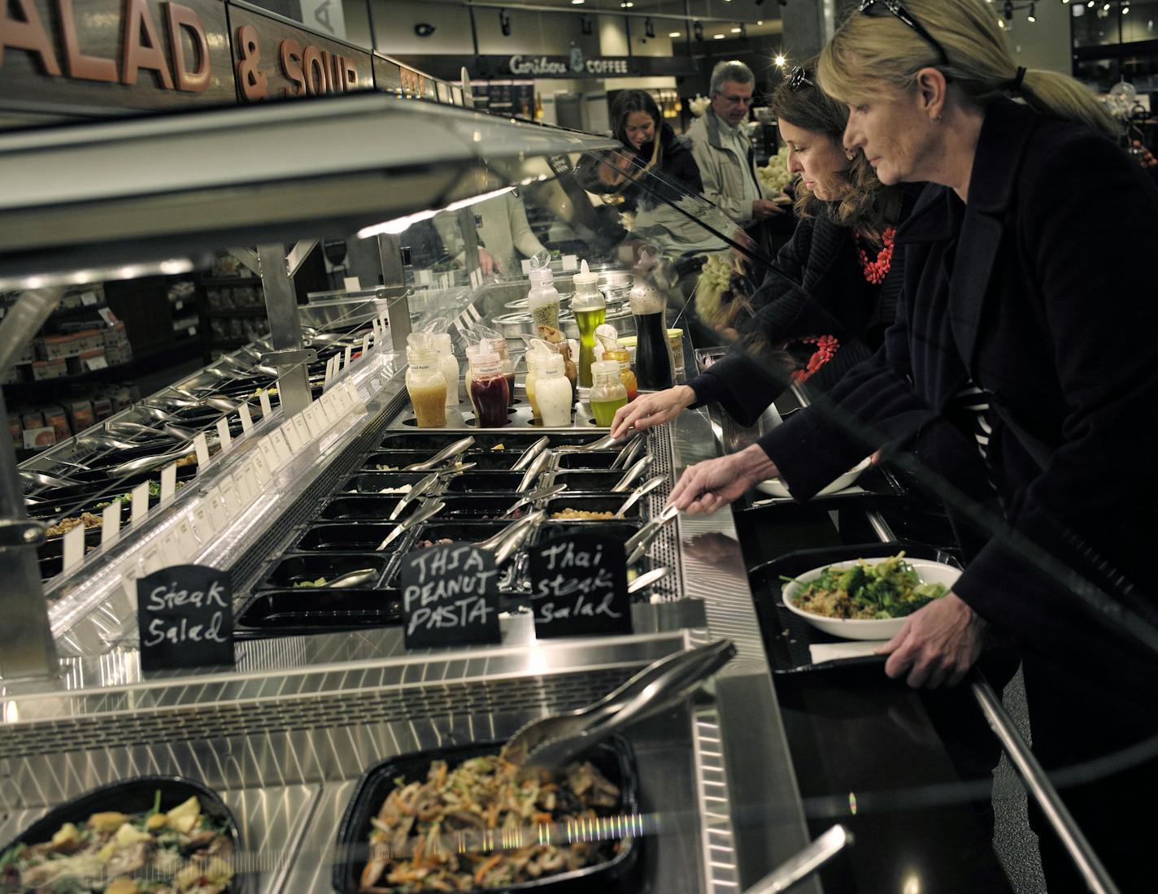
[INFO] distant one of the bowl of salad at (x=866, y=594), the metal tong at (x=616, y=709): bowl of salad
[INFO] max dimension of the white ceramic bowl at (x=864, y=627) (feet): 0.7
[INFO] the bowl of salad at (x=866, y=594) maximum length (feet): 0.8
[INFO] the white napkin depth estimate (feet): 6.6
